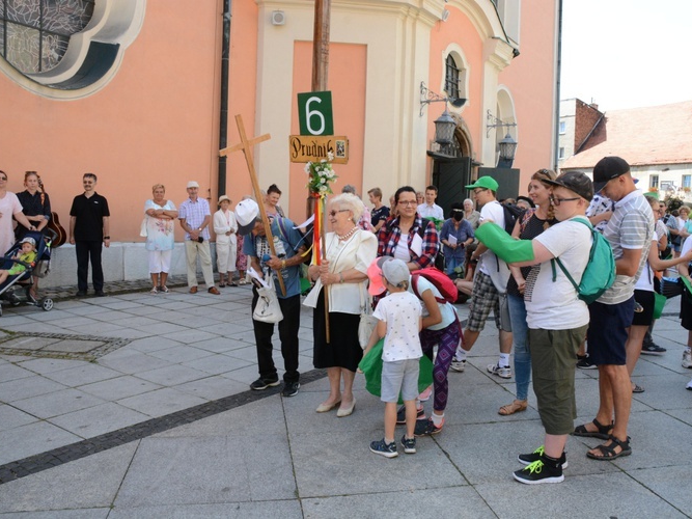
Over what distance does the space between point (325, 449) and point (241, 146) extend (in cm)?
252

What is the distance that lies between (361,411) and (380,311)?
1.18 meters

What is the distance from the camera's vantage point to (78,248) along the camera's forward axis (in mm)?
10018

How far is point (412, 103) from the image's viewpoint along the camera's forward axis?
45.7ft

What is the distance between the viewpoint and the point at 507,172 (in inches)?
702

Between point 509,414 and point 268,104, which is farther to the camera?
point 268,104

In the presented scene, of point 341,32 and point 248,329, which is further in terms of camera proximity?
point 341,32

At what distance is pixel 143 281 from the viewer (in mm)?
11469

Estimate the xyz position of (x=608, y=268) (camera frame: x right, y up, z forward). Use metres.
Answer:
(1.55, -0.05, 3.74)

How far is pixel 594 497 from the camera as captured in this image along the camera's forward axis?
3614 mm

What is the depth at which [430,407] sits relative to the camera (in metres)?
5.16

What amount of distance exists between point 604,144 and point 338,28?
42.2m

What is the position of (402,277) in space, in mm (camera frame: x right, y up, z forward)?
(373, -121, 4224)

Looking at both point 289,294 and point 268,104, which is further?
point 268,104

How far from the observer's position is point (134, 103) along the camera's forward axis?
37.3ft

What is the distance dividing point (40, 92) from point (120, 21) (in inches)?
86.0

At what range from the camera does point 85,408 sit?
496 centimetres

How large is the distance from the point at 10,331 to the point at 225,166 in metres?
6.19

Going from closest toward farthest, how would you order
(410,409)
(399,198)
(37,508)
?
1. (37,508)
2. (410,409)
3. (399,198)

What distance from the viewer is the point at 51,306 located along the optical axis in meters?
8.76

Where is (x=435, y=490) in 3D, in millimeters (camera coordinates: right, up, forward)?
(520, -1345, 3700)

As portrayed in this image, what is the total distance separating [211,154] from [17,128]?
374 centimetres

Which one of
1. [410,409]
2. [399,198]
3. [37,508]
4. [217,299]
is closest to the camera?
[37,508]
